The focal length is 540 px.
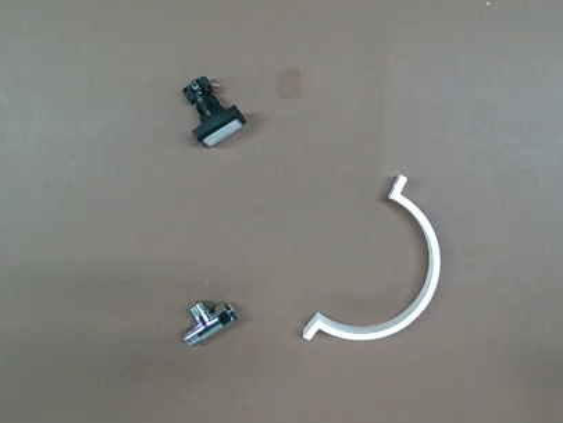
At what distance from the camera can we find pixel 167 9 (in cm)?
56.4

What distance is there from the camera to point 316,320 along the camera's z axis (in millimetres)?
555

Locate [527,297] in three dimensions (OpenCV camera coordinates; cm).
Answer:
(26.0, 9.0, 55.0)

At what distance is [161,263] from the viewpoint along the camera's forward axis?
576 mm

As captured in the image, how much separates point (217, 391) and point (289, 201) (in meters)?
0.221

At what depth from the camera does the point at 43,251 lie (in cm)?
58.4

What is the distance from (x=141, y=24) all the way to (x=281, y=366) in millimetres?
383

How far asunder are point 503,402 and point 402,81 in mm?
358

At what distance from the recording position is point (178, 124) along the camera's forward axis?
1.865 ft

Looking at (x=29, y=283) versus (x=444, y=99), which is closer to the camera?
(x=444, y=99)

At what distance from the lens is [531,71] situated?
0.540 m

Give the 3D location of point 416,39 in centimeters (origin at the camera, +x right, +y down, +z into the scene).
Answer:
(13.6, -17.2, 54.8)

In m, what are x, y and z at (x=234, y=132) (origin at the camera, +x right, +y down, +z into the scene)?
(-0.048, -0.080, 0.563)

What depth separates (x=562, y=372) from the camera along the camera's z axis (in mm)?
550

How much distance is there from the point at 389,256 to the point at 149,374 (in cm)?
28.9

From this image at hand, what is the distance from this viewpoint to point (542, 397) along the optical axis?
1.813 feet

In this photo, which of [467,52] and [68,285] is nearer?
[467,52]

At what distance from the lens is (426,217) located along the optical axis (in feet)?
1.779

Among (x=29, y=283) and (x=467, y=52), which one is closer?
(x=467, y=52)

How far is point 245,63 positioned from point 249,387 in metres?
0.340
